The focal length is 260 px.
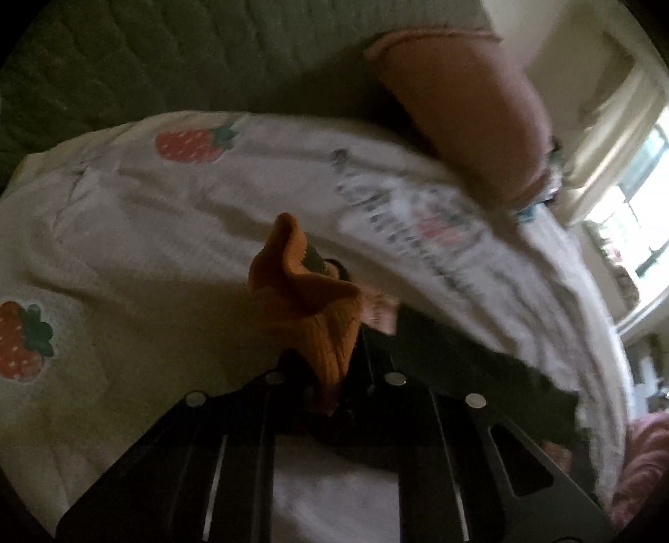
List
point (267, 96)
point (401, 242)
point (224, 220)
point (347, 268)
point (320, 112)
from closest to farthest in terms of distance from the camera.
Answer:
point (224, 220) < point (347, 268) < point (401, 242) < point (267, 96) < point (320, 112)

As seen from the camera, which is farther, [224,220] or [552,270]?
[552,270]

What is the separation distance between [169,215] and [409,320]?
0.653 feet

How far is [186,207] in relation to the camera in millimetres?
166

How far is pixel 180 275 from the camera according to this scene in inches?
5.47

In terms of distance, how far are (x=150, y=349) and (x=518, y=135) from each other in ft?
1.965

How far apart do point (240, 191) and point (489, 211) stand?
44.6cm

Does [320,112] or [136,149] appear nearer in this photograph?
[136,149]

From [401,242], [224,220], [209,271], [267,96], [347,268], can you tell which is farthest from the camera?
[267,96]

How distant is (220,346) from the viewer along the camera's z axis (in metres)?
0.130

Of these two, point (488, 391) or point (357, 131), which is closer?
point (488, 391)

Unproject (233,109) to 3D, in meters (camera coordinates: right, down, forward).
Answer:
(-0.142, -0.225, 0.291)

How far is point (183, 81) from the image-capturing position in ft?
0.696

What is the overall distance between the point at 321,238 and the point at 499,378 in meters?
0.223

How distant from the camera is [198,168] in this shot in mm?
189

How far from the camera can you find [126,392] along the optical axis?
0.292ft

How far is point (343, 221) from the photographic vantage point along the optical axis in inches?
9.33

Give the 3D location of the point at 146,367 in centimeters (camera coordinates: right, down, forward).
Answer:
(-9.7, 5.0, 10.2)

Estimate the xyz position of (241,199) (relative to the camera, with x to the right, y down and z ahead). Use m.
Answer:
(-0.076, -0.058, 0.195)

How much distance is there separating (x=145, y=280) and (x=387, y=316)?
0.551ft

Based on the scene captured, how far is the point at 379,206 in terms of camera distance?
0.285m

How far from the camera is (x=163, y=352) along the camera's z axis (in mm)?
111
